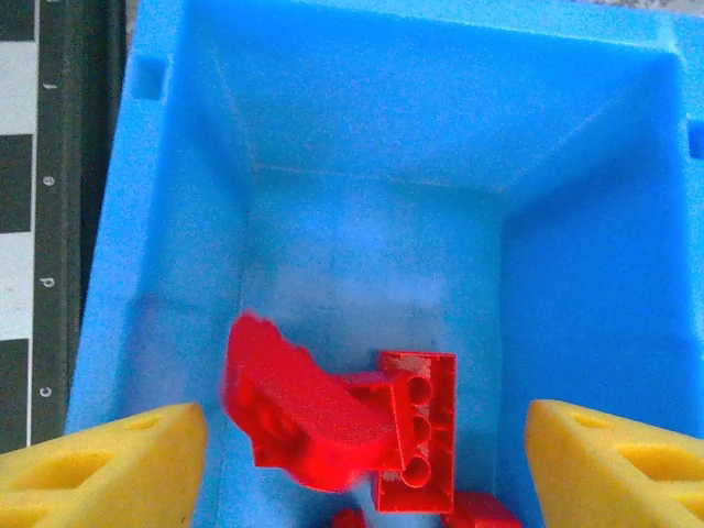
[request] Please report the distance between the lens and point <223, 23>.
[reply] 11.4 centimetres
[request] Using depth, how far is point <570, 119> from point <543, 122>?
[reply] 0.9 centimetres
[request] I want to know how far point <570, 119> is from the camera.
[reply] 14.9 centimetres
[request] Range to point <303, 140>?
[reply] 17.7 centimetres
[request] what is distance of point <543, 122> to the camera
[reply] 15.3 centimetres
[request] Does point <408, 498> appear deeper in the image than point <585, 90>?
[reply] Yes
